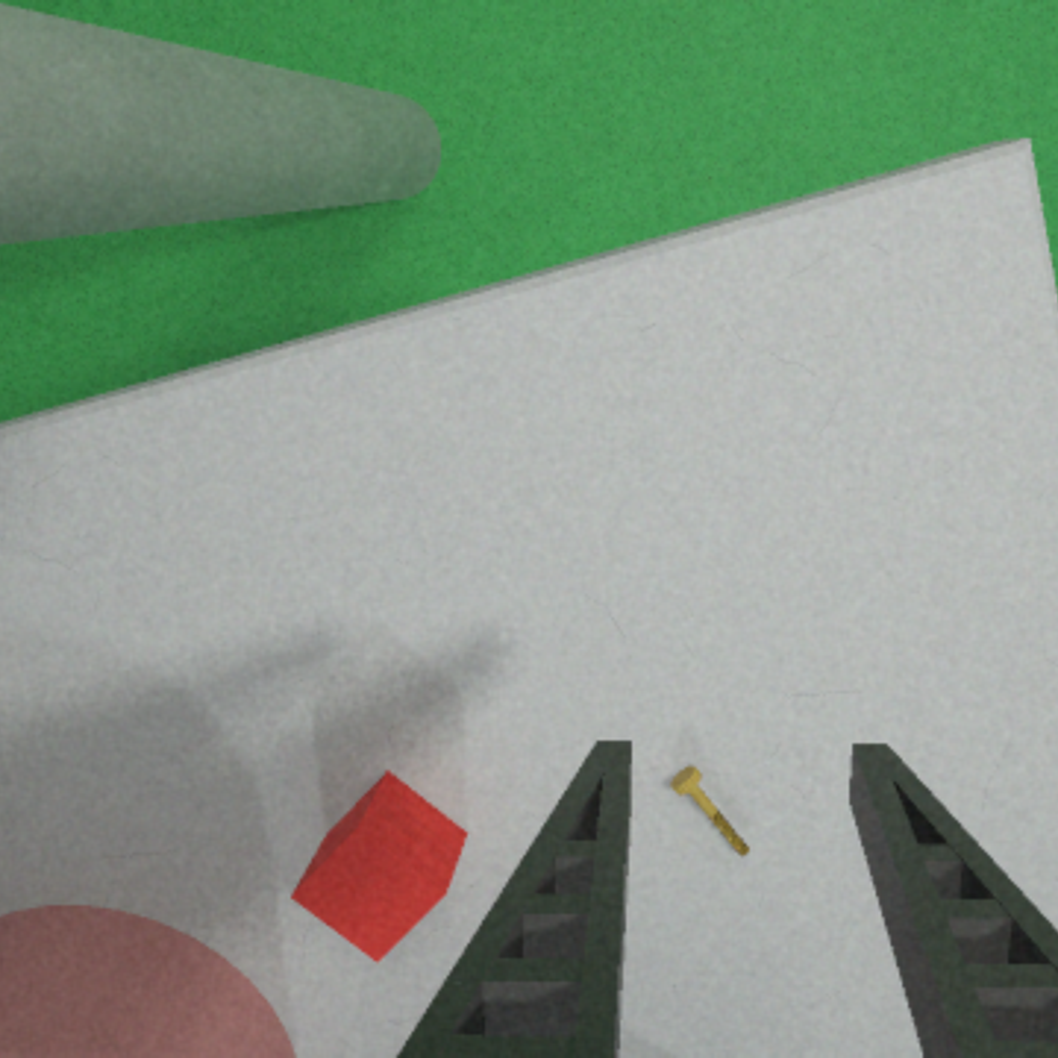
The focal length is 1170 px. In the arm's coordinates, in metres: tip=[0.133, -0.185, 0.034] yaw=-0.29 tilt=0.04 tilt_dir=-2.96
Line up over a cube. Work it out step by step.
Cube: pixel (380, 868)
Going straight down, the gripper lands at: (724, 497)
Error right in the image ~ -0.073 m
Error up in the image ~ -0.078 m
Image right, in the arm's axes = (cos(yaw), sin(yaw)) = (cos(-0.29), sin(-0.29)) = (0.958, -0.286)
Image up, in the arm's axes = (-sin(yaw), cos(yaw)) = (0.286, 0.958)
Move = error right * image right + error up * image up = -0.073 * (0.958, -0.286) + (-0.078) * (0.286, 0.958) = (-0.092, -0.054) m
New position = tip + move = (0.133, -0.185) + (-0.092, -0.054) = (0.041, -0.239) m
Distance to move = sqrt((-0.092)**2 + (-0.054)**2) = 0.107 m
Lined up to begin with (within 0.02 m)? 0.107 >= 0.02, so no
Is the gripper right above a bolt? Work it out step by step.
Bolt: pixel (692, 786)
Going straight down, the gripper lands at: (724, 497)
Error right in the image ~ -0.006 m
Error up in the image ~ -0.067 m
Image right, in the arm's axes = (cos(yaw), sin(yaw)) = (cos(-0.29), sin(-0.29)) = (0.958, -0.286)
Image up, in the arm's axes = (-sin(yaw), cos(yaw)) = (0.286, 0.958)
Move = error right * image right + error up * image up = -0.006 * (0.958, -0.286) + (-0.067) * (0.286, 0.958) = (-0.025, -0.062) m
New position = tip + move = (0.133, -0.185) + (-0.025, -0.062) = (0.108, -0.247) m
Distance to move = sqrt((-0.025)**2 + (-0.062)**2) = 0.067 m
Lined up (within 0.02 m)? 0.067 >= 0.02, so no
